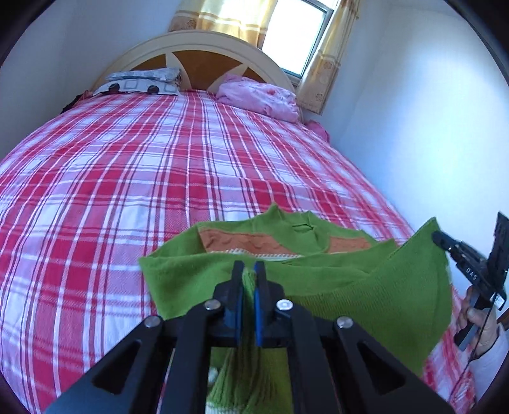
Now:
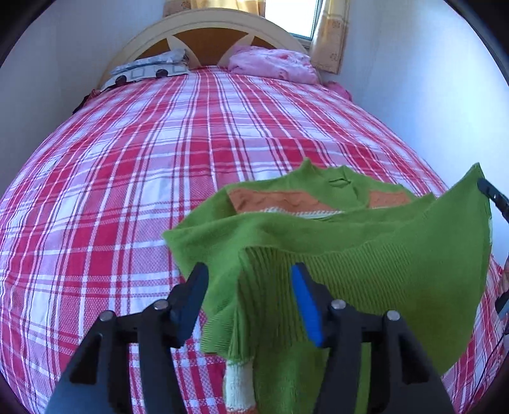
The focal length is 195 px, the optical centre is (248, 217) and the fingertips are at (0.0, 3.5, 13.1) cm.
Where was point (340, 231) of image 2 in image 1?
[297, 274]
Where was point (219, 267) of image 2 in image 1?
[186, 298]
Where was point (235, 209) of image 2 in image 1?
[204, 246]
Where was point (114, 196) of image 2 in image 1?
[93, 215]
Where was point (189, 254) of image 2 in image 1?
[161, 282]
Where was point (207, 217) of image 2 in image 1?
[179, 251]
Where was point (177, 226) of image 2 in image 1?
[150, 254]
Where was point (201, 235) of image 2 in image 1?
[172, 267]
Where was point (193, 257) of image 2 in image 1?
[164, 285]
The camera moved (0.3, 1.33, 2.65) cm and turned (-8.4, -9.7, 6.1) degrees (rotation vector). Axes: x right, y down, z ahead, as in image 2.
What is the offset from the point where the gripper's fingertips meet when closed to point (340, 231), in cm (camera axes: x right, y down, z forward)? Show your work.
In image 1: (297, 274)
Lens distortion: small
Corrected for the turn = (297, 274) rotated by (8.4, 9.7, -6.1) degrees = (336, 239)
Disparity in y = 239 - 231 = 8 px, too small to triangulate
Estimated depth ≈ 20.6 cm
Right of the camera ≈ 10.5 cm
Down from the camera ≈ 1.6 cm
From the fingertips = (right, down, depth) - fingertips = (10.5, 1.6, 20.6) - (0.0, 3.5, 13.1) = (10.5, -1.9, 7.5) cm
If I closed now, would that point be between the fingertips? no
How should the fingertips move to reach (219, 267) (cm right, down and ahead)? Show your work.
In image 1: (186, 298)
Lens distortion: too large to triangulate
Estimated depth ≈ 16.7 cm
Right of the camera ≈ -2.6 cm
Down from the camera ≈ 4.5 cm
From the fingertips = (right, down, depth) - fingertips = (-2.6, 4.5, 16.7) - (0.0, 3.5, 13.1) = (-2.6, 1.0, 3.6) cm
If I closed now, would that point be between the fingertips? no
